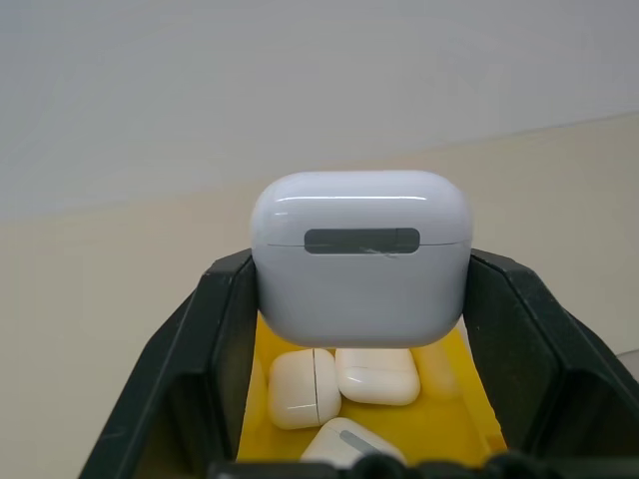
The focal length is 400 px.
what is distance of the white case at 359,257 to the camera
8.3 centimetres.
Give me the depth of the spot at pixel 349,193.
8.3 centimetres.
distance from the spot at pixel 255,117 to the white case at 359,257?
43.6 centimetres.
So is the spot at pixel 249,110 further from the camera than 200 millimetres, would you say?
Yes.
